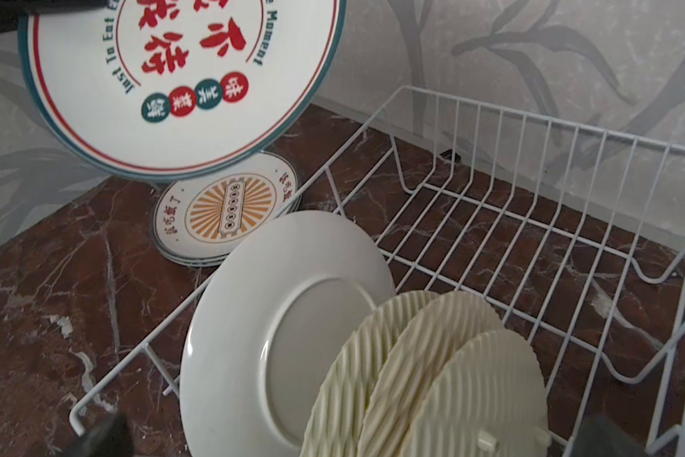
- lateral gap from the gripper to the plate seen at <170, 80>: left 11.1 cm
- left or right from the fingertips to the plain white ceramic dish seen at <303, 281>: left
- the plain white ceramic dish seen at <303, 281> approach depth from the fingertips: 19.3 cm
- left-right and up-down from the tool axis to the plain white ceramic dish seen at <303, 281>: left 3.4 cm, down 11.6 cm
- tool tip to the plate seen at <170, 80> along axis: 20.7 cm
